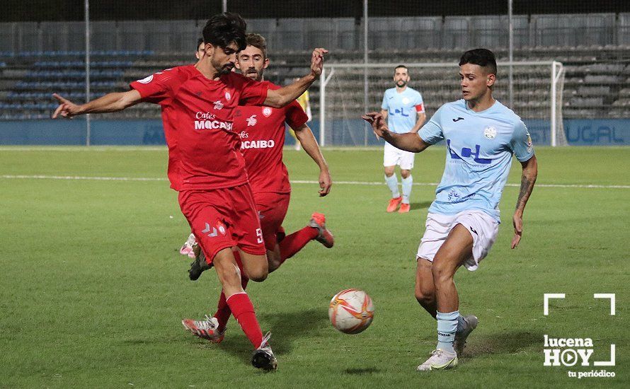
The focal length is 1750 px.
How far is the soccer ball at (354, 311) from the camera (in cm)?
1016.2
